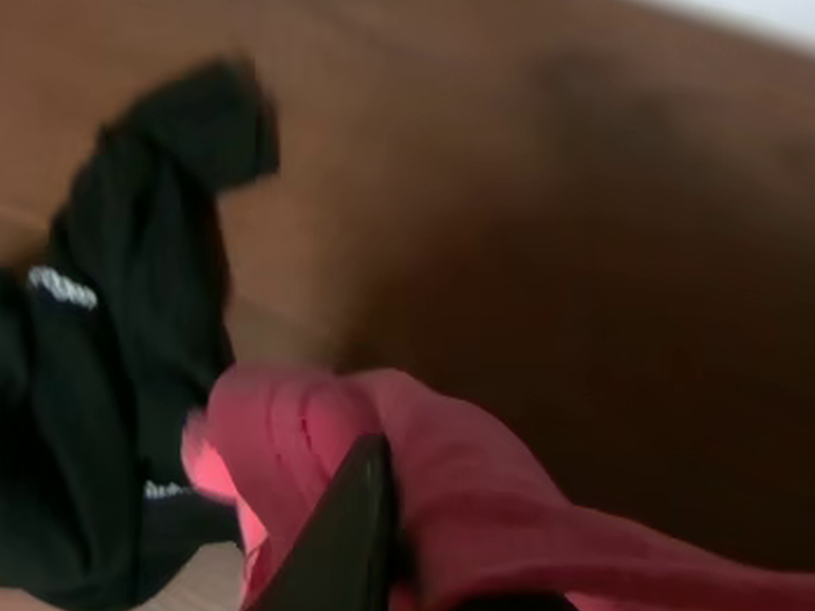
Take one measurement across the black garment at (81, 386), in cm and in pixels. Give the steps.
True size ≈ 20.1 cm
Endpoints: (5, 269), (191, 554)
Apparent size = sqrt((191 - 5)^2 + (554 - 269)^2) = 340 px
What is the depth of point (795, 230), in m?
0.55
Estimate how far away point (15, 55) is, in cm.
57.0
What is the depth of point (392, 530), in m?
0.07
